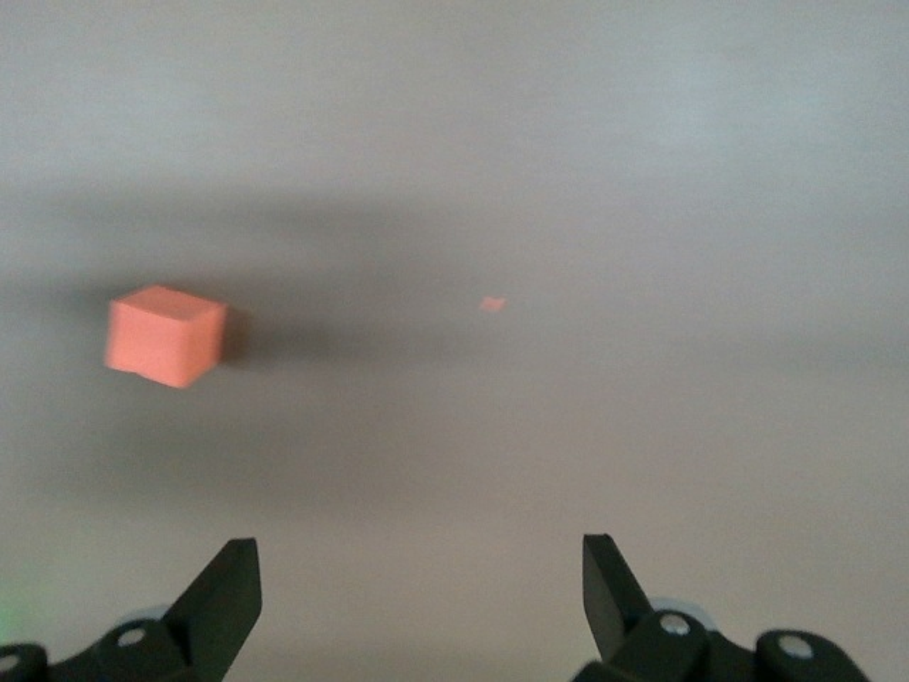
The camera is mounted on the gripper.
A grasp on the orange block located at 165,333 requires a jaw opening of about 4 inches.
